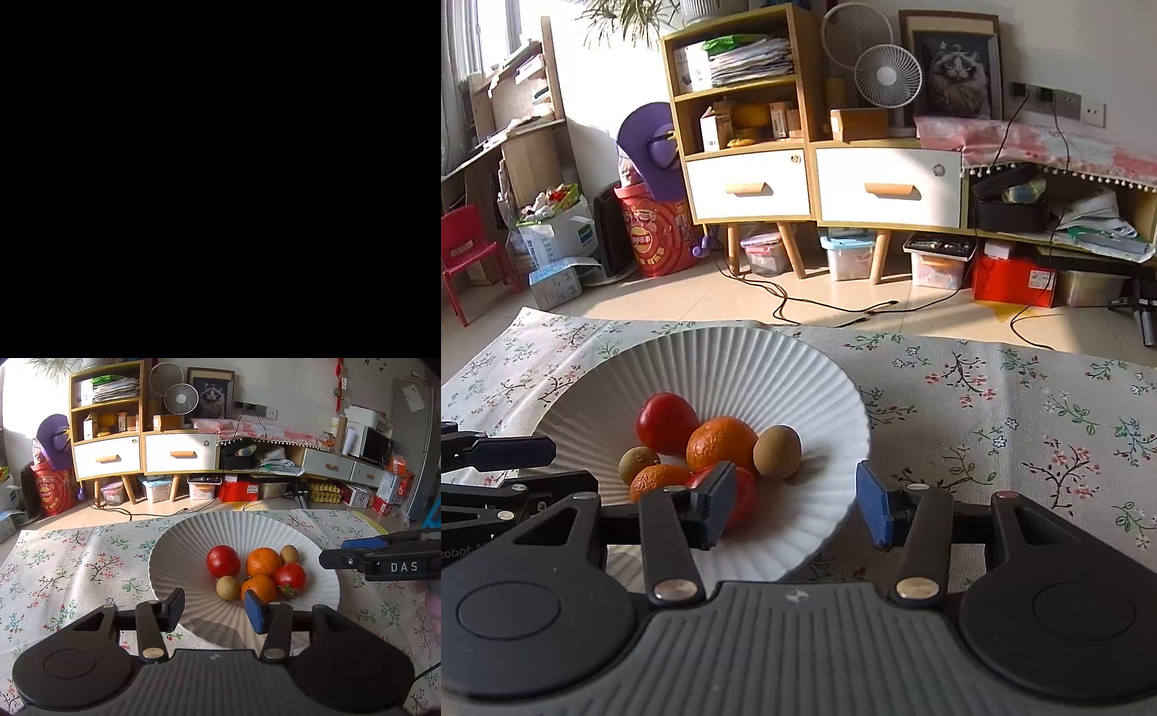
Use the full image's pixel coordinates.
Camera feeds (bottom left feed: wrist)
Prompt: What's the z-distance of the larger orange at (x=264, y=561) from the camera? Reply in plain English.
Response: The depth is 21.8 centimetres.

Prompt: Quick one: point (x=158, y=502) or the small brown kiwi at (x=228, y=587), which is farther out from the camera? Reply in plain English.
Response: The farther one is point (x=158, y=502).

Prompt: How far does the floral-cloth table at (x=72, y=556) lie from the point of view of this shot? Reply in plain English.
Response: Close to 25.1 centimetres.

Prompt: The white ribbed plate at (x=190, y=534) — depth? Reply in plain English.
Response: I'd estimate 25.5 centimetres.

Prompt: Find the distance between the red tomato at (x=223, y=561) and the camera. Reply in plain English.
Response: 21.7 centimetres from the camera.

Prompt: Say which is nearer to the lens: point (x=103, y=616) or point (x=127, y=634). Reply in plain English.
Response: Pretty sure it's point (x=103, y=616).

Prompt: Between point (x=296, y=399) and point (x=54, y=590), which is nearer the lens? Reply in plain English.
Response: Point (x=54, y=590), it seems.

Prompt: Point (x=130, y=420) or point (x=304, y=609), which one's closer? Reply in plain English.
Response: The closer one is point (x=304, y=609).

